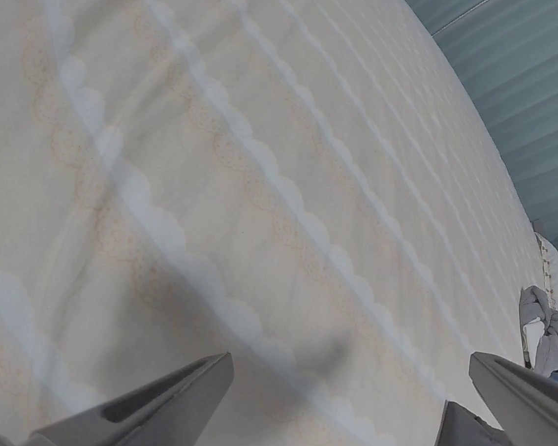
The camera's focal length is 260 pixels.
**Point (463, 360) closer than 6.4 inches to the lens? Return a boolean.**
False

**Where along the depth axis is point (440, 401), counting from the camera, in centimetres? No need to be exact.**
17 centimetres.

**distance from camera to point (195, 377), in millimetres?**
76 millimetres.

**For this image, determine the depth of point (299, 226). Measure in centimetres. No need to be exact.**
16 centimetres.

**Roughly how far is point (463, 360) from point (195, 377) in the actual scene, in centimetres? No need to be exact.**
29 centimetres.

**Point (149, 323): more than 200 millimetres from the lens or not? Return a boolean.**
False

